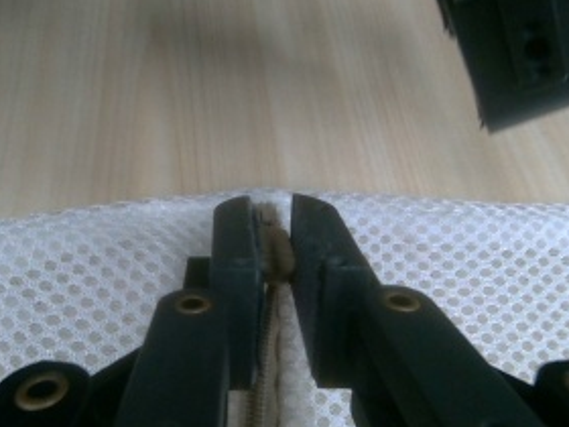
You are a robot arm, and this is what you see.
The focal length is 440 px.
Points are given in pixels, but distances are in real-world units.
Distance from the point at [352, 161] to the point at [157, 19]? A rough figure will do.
87 millimeters
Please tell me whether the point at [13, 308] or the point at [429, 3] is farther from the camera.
the point at [429, 3]
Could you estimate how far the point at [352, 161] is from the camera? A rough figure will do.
145 millimeters
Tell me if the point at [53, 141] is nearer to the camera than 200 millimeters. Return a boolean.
true
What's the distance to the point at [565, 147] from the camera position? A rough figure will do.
164 millimeters
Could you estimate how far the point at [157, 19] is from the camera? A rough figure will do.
155 millimeters
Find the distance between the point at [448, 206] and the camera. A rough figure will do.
143 millimeters
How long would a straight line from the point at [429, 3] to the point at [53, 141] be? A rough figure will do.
153 millimeters
